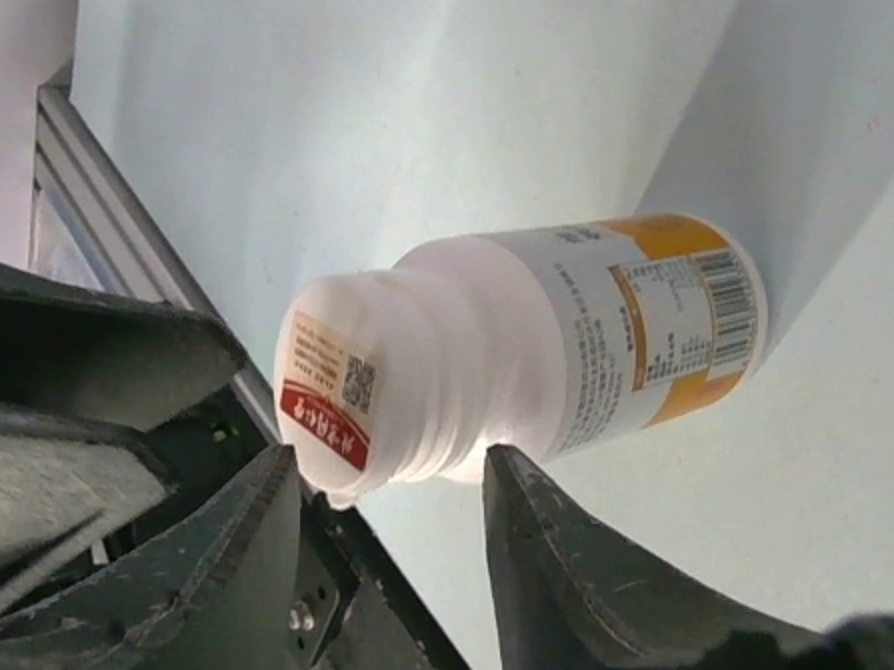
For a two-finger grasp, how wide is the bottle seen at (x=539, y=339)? The bottle seen at (x=539, y=339) has a width of 1.7in.
